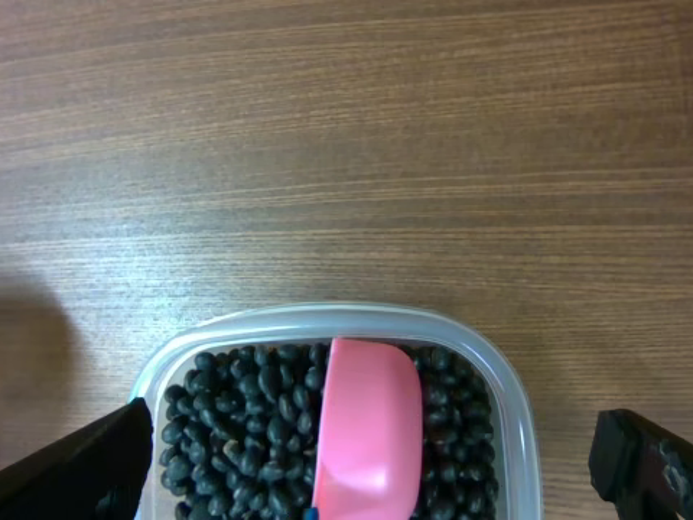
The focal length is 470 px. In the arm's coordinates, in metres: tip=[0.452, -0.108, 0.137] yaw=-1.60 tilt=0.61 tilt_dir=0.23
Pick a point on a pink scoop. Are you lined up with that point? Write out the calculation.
Pink scoop: pixel (370, 449)
Where the gripper would land if lowered vertically: (416, 389)
Gap right in the picture ≈ -0.013 m
Gap up in the picture ≈ -0.018 m
Picture right, in the arm's axes = (cos(yaw), sin(yaw)) = (cos(-1.60), sin(-1.60)) = (-0.029, -1.000)
Picture up, in the arm's axes = (-sin(yaw), cos(yaw)) = (1.000, -0.029)
Move = gap right * picture right + gap up * picture up = -0.013 * (-0.029, -1.000) + (-0.018) * (1.000, -0.029) = (-0.018, 0.014) m
New position = tip + move = (0.452, -0.108) + (-0.018, 0.014) = (0.434, -0.094) m
Length of the move = sqrt((-0.018)^2 + 0.014^2) = 0.023 m
Lined up (within 0.02 m)? 0.023 >= 0.02, so no
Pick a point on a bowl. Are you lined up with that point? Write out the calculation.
Bowl: pixel (305, 322)
Where the gripper would land if lowered vertically: (416, 389)
Gap right in the picture ≈ -0.043 m
Gap up in the picture ≈ 0.023 m
Picture right, in the arm's axes = (cos(yaw), sin(yaw)) = (cos(-1.60), sin(-1.60)) = (-0.029, -1.000)
Picture up, in the arm's axes = (-sin(yaw), cos(yaw)) = (1.000, -0.029)
Move = gap right * picture right + gap up * picture up = -0.043 * (-0.029, -1.000) + 0.023 * (1.000, -0.029) = (0.024, 0.042) m
New position = tip + move = (0.452, -0.108) + (0.024, 0.042) = (0.476, -0.066) m
Length of the move = sqrt(0.024^2 + 0.042^2) = 0.048 m
Lined up (within 0.02 m)? 0.048 >= 0.02, so no
